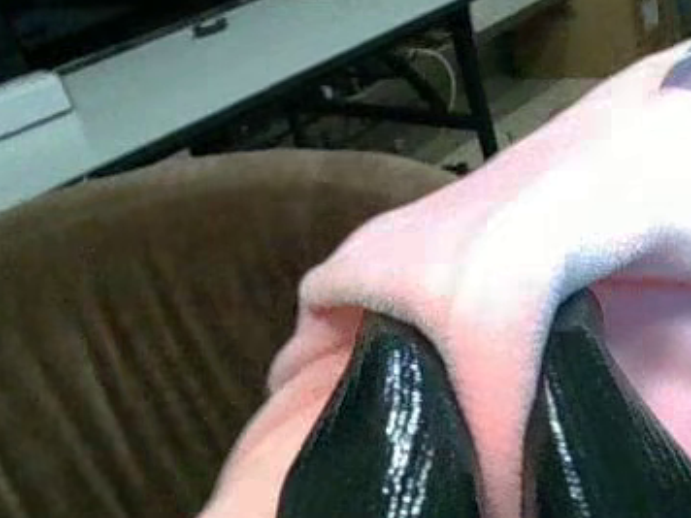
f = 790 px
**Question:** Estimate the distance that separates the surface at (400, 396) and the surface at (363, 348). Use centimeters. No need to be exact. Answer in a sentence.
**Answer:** distance from the surface at (400, 396) to the surface at (363, 348) is roughly 1 centimeter

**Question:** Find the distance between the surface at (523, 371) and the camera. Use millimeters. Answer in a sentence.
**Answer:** The surface at (523, 371) appears at a camera distance of 72 millimeters.

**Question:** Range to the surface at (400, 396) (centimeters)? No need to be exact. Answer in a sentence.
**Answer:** The surface at (400, 396) appears at a camera distance of 7 centimeters.

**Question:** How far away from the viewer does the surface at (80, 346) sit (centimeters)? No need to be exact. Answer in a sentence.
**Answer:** The estimated depth of the surface at (80, 346) from the camera is 69 centimeters.

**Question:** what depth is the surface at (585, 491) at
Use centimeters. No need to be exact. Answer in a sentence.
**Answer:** The estimated depth of the surface at (585, 491) from the camera is 6 centimeters.

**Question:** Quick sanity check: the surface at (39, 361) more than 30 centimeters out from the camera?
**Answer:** yes

